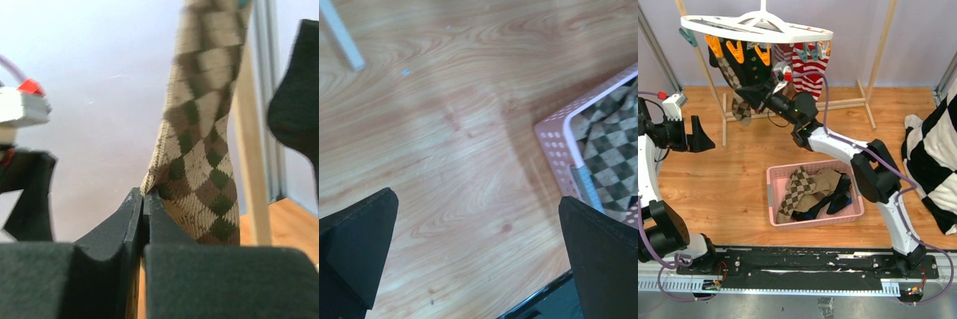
distance from fingertips to the argyle sock at x=616, y=146 ... 33.6 cm.
